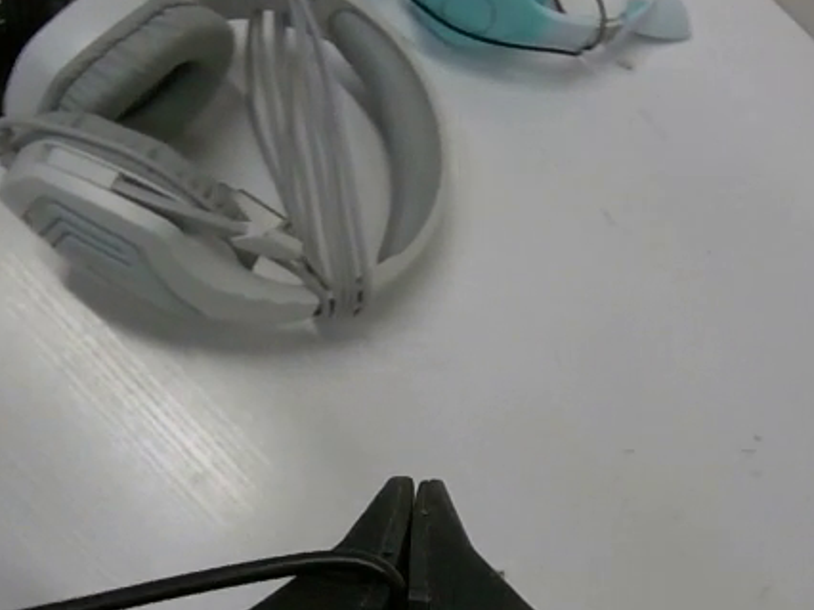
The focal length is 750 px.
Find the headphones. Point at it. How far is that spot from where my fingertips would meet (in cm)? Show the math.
Where the fingertips would meet: at (415, 494), depth ≈ 14.9 cm
Headphones: at (115, 77), depth ≈ 33.2 cm
Ahead = object depth - fingertip depth = 33.2 - 14.9 = 18.3 cm
Right of the fingertips ≈ -14.1 cm
Down from the fingertips ≈ -16.2 cm
Distance = sqrt(ahead^2 + right^2 + down^2) = sqrt(18.3^2 + (-14.1)^2 + (-16.2)^2) = 28.2 cm
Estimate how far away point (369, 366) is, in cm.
42.0
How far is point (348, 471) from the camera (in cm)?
40.3
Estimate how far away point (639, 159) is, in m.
0.496
